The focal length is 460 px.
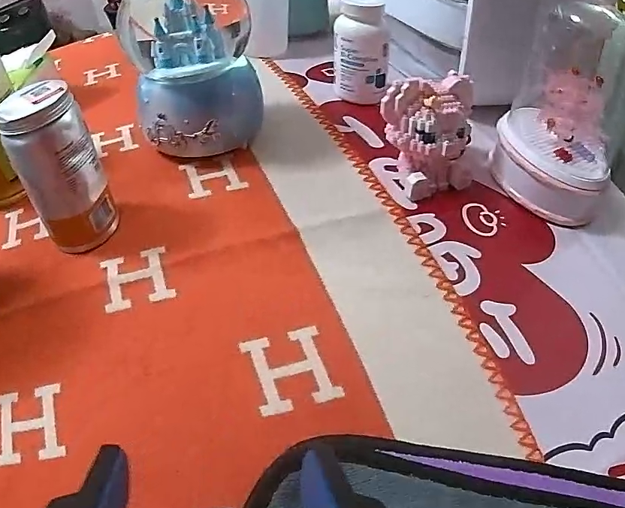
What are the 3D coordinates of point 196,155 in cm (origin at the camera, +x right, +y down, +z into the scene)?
(-8.8, -7.9, 35.1)

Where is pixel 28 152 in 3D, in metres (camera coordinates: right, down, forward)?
(-0.157, -0.065, 0.227)

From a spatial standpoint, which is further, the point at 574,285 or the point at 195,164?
the point at 195,164

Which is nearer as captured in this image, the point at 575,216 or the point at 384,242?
the point at 384,242

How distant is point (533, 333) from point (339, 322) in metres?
0.125

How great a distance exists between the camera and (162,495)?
0.186 meters

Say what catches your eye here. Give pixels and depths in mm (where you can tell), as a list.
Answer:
- purple under-layer (611, 485)
- tablecloth (182, 358): 238 mm

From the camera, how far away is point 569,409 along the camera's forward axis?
0.756 feet

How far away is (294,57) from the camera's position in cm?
50.6

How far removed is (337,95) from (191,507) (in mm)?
384

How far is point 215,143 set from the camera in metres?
0.346

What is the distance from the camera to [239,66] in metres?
0.333

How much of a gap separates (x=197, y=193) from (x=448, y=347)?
7.97 inches

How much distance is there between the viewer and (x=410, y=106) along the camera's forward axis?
0.303 m

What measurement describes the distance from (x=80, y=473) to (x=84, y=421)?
0.096ft

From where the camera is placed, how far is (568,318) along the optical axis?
10.80 inches

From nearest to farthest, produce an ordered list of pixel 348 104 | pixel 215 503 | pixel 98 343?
pixel 215 503
pixel 98 343
pixel 348 104

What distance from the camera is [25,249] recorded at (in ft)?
0.955
